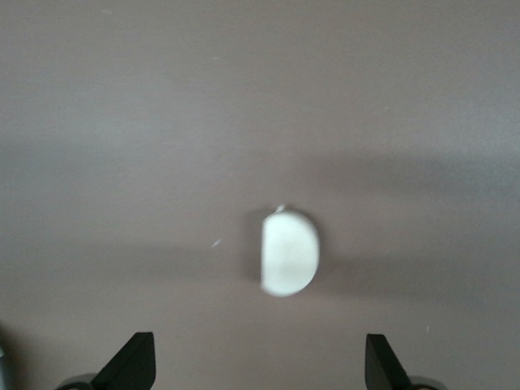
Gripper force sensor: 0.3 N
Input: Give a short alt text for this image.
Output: Pale half-rounded object below a robot gripper
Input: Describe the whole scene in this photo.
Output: A pale, rounded object with one straight side lies on a plain grey-brown surface, with soft shadows around it. Two black gripper fingertips poke in at the bottom of the view, and a dark shape is partly visible at the lower left edge. The picture is somewhat blurry.
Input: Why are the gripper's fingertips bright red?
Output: They aren't red; the fingertips are black.
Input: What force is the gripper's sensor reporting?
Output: 0.3 N
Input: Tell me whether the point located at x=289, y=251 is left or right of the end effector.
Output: right
